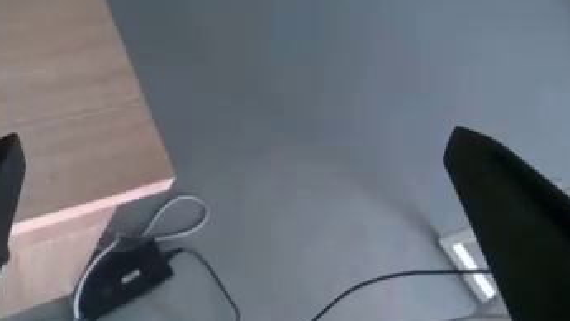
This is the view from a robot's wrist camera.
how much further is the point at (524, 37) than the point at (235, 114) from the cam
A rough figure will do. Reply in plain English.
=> In this image, the point at (524, 37) is behind the point at (235, 114) by roughly 0.7 m.
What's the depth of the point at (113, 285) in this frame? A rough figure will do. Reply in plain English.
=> Looking through the camera, the point at (113, 285) is about 1.1 m away.
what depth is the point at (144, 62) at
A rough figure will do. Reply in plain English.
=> From the viewpoint of this photo, the point at (144, 62) is 1.4 m away.
